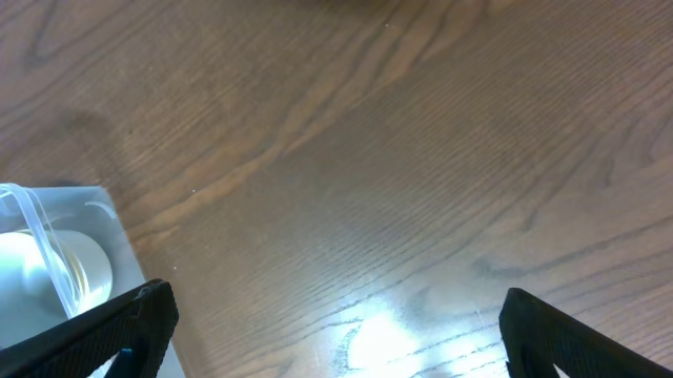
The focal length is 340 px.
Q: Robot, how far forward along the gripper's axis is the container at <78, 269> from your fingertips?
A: 6 inches
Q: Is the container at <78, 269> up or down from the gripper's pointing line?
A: down
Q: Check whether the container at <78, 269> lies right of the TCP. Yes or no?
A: no
